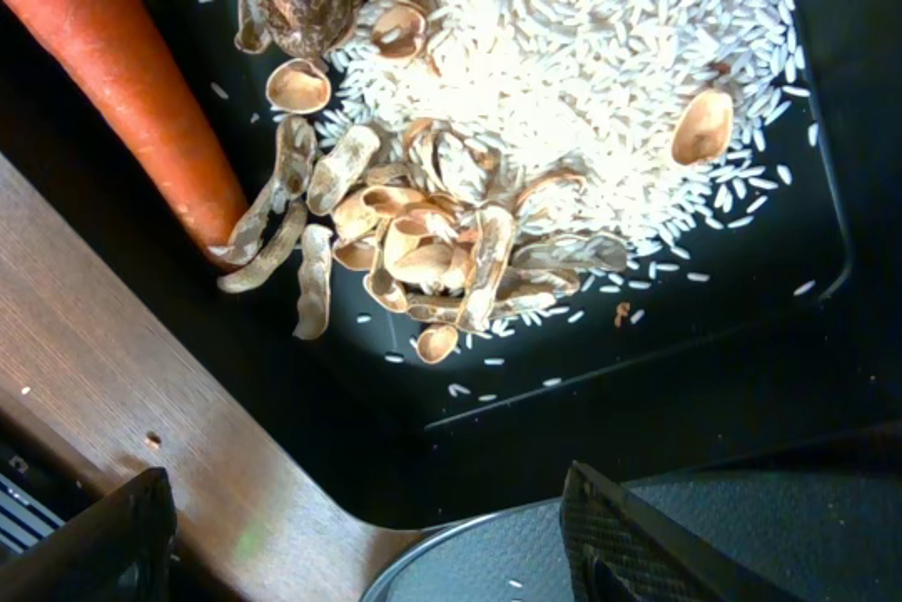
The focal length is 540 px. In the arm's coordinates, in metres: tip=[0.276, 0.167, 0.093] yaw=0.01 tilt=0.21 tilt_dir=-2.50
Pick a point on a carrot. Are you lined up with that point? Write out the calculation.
Carrot: at (97, 34)
Going straight down, the gripper lands at: (415, 265)
Error right in the picture ≈ -0.080 m
Error up in the picture ≈ 0.063 m
Picture right, in the arm's axes = (cos(yaw), sin(yaw)) = (cos(0.01), sin(0.01)) = (1.000, 0.010)
Picture up, in the arm's axes = (-sin(yaw), cos(yaw)) = (-0.010, 1.000)
Move = error right * picture right + error up * picture up = -0.080 * (1.000, 0.010) + 0.063 * (-0.010, 1.000) = (-0.081, 0.062) m
New position = tip + move = (0.276, 0.167) + (-0.081, 0.062) = (0.195, 0.229) m
Length of the move = sqrt((-0.081)^2 + 0.062^2) = 0.102 m
Lined up (within 0.02 m)? 0.102 >= 0.02, so no
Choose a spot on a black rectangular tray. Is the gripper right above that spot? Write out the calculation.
Black rectangular tray: at (750, 370)
Going straight down, the gripper lands at: (415, 265)
Error right in the picture ≈ 0.105 m
Error up in the picture ≈ -0.027 m
Picture right, in the arm's axes = (cos(yaw), sin(yaw)) = (cos(0.01), sin(0.01)) = (1.000, 0.010)
Picture up, in the arm's axes = (-sin(yaw), cos(yaw)) = (-0.010, 1.000)
Move = error right * picture right + error up * picture up = 0.105 * (1.000, 0.010) + (-0.027) * (-0.010, 1.000) = (0.105, -0.026) m
New position = tip + move = (0.276, 0.167) + (0.105, -0.026) = (0.381, 0.141) m
Length of the move = sqrt(0.105^2 + (-0.026)^2) = 0.108 m
Lined up (within 0.02 m)? 0.108 >= 0.02, so no
